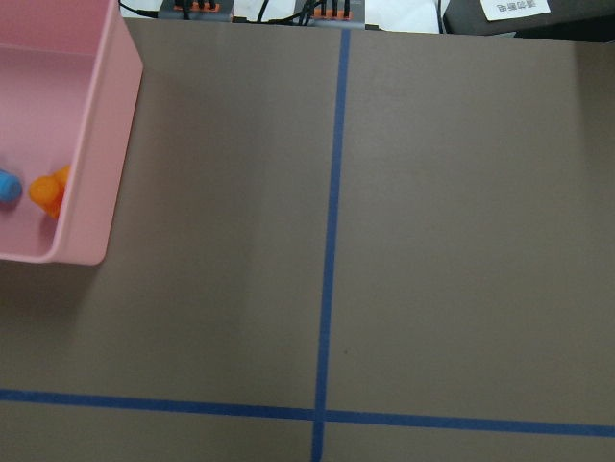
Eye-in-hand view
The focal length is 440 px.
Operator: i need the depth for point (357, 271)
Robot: 16.9 in.
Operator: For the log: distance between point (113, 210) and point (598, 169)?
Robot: 19.3 in.
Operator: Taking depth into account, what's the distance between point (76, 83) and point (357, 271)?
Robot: 13.9 in.
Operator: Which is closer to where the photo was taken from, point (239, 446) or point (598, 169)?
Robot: Point (239, 446).
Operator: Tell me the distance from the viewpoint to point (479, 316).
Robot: 16.6 in.
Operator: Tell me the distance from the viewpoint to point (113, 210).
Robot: 17.1 in.
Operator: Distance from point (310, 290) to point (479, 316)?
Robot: 6.4 in.
